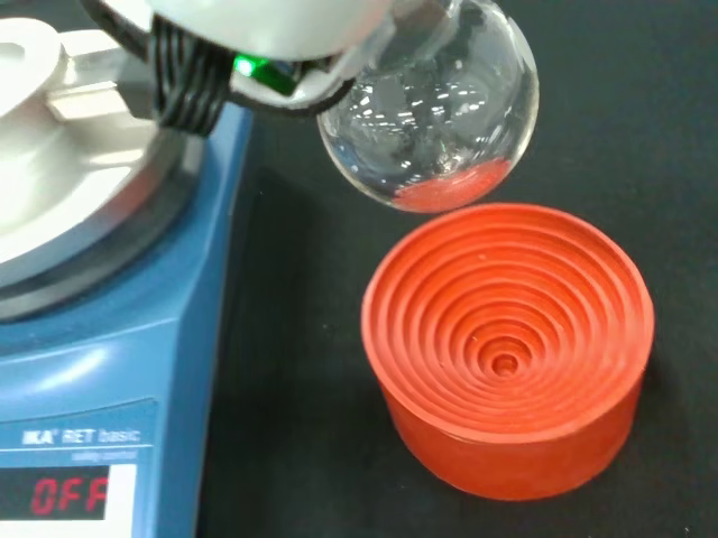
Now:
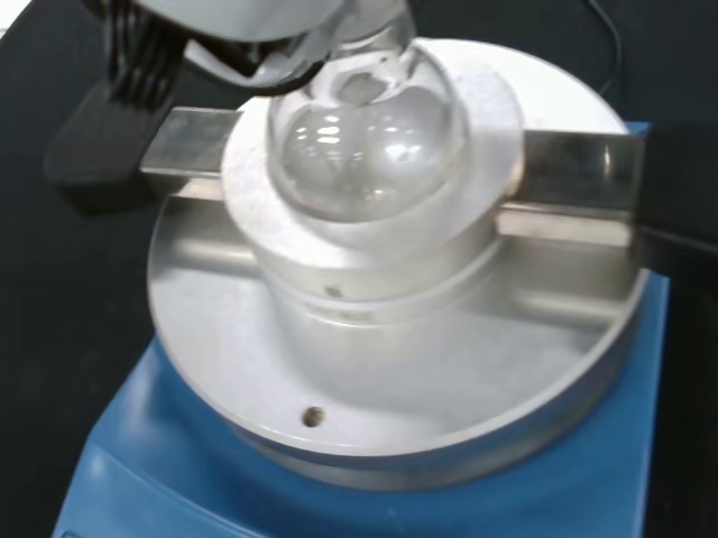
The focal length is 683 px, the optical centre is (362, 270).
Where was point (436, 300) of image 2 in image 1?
[25, 170]
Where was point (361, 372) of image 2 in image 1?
out of view
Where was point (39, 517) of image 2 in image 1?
out of view
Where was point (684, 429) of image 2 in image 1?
[292, 275]
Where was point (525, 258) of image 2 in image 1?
[90, 137]
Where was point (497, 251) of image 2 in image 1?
[65, 133]
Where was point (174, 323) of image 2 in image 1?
out of view
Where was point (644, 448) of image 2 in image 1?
[200, 252]
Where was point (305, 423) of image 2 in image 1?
out of view
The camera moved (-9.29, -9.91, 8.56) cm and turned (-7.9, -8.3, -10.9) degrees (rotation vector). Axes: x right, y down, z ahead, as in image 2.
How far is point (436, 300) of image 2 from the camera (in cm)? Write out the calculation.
In image 1: (25, 170)
Lens distortion: small
With the camera's turn undone = (25, 170) rotated by (7.9, 8.3, 10.9) degrees = (163, 28)
Disparity in x = 163 - 436 = -273 px
Pixels from centre = 163 - 362 = -199 px
Depth = (focal length * move right - pixels from centre * move ahead) / disparity = (683 * (-9.29) - (-199) * 8.56) / (-273) = (-6345.07 - (-1703.44)) / (-273) = -4641.63 / (-273) = 17.0 cm
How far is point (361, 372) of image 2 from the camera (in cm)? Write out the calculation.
In image 1: out of view, so can't triangulate
Depth by eye: about 17.2 cm
